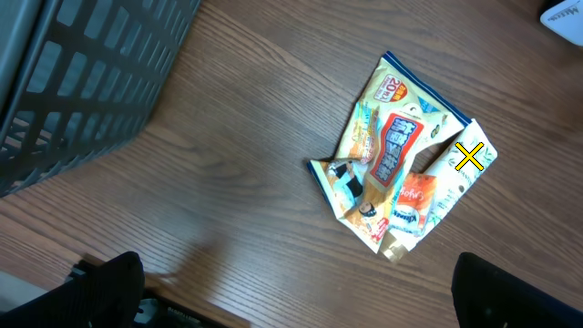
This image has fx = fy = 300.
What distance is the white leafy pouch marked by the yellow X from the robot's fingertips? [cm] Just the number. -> 36.9
